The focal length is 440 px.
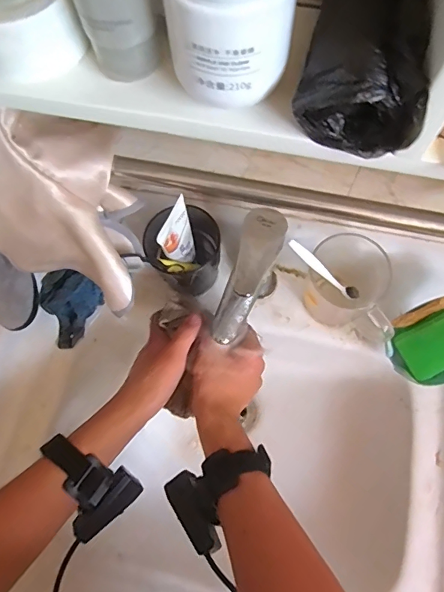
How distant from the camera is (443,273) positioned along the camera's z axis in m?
0.517

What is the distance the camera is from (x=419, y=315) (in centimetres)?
46.7

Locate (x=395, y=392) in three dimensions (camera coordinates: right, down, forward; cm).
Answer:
(21.0, 11.5, 54.8)

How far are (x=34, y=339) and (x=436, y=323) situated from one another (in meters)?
0.463

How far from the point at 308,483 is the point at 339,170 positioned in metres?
0.422

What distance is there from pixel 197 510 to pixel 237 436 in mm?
80

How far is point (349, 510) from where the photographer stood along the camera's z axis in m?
0.588

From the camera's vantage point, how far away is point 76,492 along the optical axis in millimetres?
409

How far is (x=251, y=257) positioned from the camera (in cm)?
41.0

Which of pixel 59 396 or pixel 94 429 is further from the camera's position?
pixel 59 396

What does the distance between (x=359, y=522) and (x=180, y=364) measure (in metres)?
0.320

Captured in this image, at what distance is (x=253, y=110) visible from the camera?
0.236 m

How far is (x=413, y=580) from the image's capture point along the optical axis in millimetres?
469

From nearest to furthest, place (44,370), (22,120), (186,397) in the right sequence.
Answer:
(22,120) → (186,397) → (44,370)

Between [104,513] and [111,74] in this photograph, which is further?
[104,513]

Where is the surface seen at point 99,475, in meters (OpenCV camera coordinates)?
(-0.113, 0.164, 0.424)

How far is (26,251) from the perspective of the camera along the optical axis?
404mm

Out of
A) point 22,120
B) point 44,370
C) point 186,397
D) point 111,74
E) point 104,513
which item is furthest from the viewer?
point 44,370

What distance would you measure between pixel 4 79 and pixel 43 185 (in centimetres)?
8.5

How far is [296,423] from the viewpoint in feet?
2.068

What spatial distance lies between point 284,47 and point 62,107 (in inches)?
5.26

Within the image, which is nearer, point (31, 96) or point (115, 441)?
point (31, 96)

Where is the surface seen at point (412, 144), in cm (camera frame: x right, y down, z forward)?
(9.4, -7.5, 21.3)
